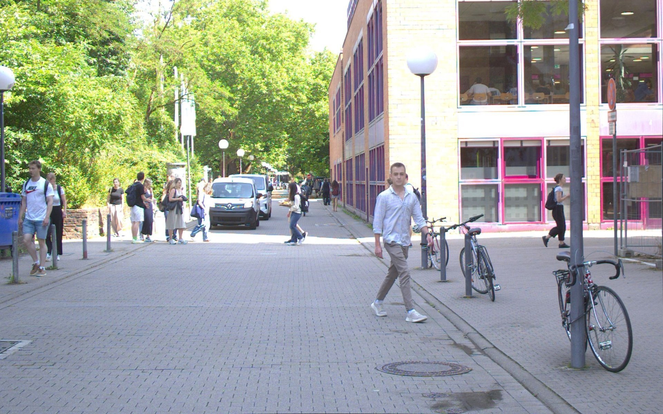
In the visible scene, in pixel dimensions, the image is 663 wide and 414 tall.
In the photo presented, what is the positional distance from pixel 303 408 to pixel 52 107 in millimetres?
30366

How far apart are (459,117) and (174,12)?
39844 mm

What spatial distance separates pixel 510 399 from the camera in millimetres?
8776

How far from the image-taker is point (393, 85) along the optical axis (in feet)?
131

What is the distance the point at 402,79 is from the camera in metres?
34.2

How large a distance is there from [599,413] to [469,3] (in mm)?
27216

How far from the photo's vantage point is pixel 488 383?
30.8 feet

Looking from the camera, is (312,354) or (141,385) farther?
(312,354)

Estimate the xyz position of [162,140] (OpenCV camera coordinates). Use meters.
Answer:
(-9.91, -3.70, 70.32)

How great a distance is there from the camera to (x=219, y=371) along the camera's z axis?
1005cm

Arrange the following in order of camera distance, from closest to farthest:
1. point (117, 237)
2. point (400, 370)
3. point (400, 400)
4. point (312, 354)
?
point (400, 400)
point (400, 370)
point (312, 354)
point (117, 237)

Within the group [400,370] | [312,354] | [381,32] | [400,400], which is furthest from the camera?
[381,32]

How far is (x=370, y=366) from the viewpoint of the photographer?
10327 millimetres

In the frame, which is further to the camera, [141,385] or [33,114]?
[33,114]

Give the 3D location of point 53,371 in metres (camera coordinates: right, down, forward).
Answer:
(-2.31, 1.41, 9.91)

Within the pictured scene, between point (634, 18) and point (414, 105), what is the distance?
1275cm

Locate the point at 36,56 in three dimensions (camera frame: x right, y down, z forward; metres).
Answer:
(-8.43, -4.18, 34.02)

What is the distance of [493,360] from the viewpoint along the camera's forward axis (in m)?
11.0

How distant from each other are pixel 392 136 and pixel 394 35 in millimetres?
4536

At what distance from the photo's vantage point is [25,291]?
17121 mm

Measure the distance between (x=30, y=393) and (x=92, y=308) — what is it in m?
6.62

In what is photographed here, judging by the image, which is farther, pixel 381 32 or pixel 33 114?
pixel 381 32

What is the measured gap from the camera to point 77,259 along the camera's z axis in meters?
24.8
